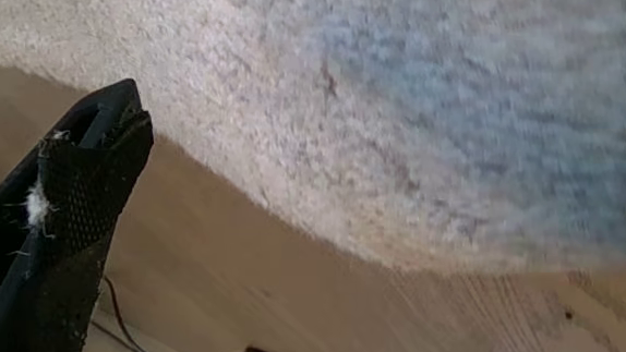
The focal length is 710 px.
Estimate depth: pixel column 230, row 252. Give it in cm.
About 57.9 cm
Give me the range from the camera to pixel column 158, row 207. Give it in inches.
About 22.4 in
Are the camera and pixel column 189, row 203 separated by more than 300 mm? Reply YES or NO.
YES
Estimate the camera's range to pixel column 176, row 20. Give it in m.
About 0.240 m
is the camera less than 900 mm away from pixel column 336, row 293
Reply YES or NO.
YES
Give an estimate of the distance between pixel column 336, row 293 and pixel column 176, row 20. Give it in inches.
About 12.1 in
